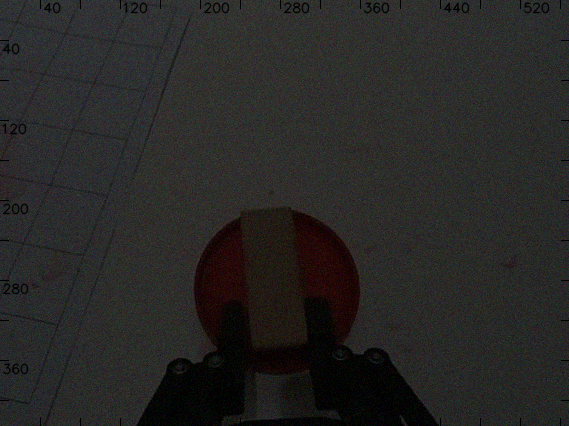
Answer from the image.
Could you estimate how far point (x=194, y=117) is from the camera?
22cm

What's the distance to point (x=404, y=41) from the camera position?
24cm

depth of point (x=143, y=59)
23cm

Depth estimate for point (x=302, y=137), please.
22cm

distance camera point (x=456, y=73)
24cm

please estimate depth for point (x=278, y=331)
16cm

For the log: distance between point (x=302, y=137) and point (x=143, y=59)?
8cm

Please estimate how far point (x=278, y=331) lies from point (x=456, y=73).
15cm

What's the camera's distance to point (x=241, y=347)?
16cm

